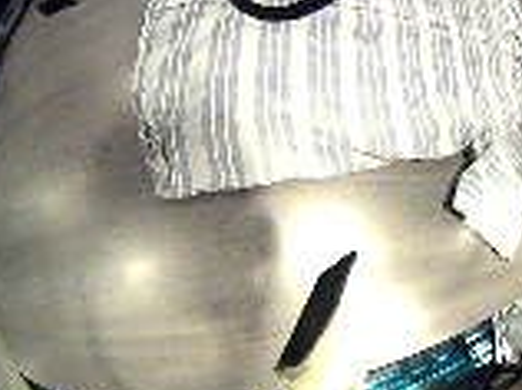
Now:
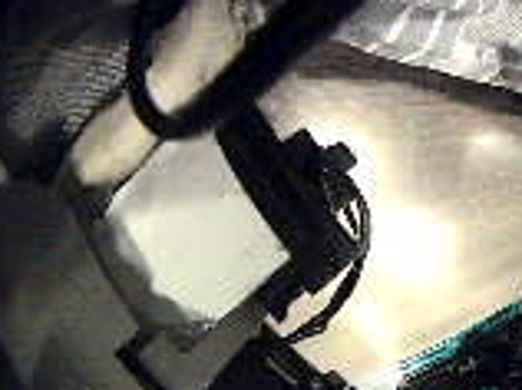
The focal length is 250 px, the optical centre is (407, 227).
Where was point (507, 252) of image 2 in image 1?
[443, 277]
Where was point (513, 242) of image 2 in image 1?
[449, 268]
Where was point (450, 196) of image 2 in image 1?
[379, 219]
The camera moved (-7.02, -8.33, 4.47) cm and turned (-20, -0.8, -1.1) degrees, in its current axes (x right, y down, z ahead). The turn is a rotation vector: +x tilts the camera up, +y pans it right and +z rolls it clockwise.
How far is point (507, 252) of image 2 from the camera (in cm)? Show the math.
Match in image 1: (443, 277)
Lens distortion: small
Without the rotation = (443, 277) rotated by (20, 0.8, 1.1) degrees = (446, 190)
Shift in y = 190 - 252 = -62 px
Pixels from centre = 190 - 227 = -37 px
Depth = (focal length * move down - pixels from centre * move ahead) / shift = (250 * (-8.33) - (-37) * 4.47) / (-62) = (-2082.5 - (-165.39)) / (-62) = -1917.11 / (-62) = 30.9 cm
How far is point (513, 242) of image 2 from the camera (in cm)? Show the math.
Match in image 1: (449, 268)
Lens distortion: too large to triangulate
Estimated depth: about 30.2 cm
